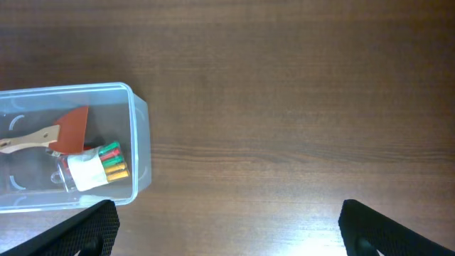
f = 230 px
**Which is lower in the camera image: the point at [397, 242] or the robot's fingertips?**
the point at [397, 242]

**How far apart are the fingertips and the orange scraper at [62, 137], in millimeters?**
443 millimeters

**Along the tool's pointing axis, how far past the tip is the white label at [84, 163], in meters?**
0.261 meters

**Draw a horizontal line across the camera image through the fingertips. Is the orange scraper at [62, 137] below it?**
no

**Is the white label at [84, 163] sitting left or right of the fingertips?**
left

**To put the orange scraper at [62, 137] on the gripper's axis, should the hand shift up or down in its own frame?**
down

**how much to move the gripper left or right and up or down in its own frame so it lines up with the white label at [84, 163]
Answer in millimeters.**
left 246 millimeters and down 150 millimeters

